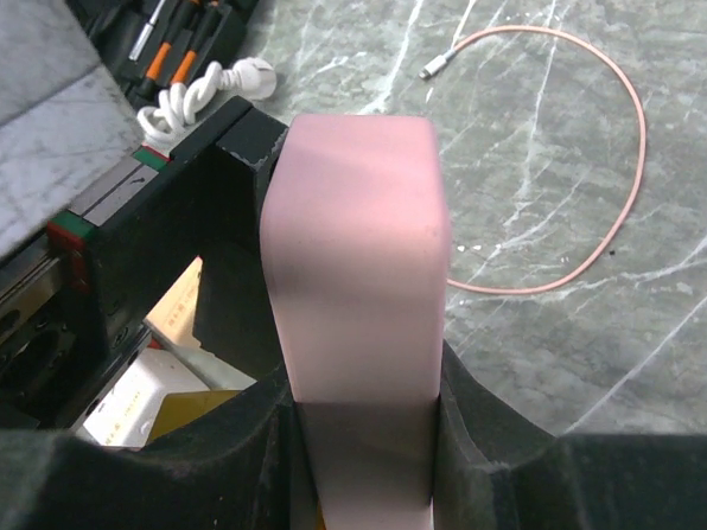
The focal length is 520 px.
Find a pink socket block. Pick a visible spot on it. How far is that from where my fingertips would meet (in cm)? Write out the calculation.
Where the fingertips would meet: pixel (378, 347), depth ≈ 14.9 cm
Pink socket block: pixel (356, 230), depth ≈ 7.3 cm
Ahead = object depth − fingertip depth = 7.3 − 14.9 = -7.6 cm
Right of the fingertips ≈ 0.0 cm
Down from the fingertips ≈ -2.6 cm
Total distance = √(ahead² + right² + down²) = √((-7.6)² + 0.0² + (-2.6)²) = 8.0 cm
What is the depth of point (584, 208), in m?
0.317
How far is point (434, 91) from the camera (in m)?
0.366
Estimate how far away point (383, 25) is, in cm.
39.1
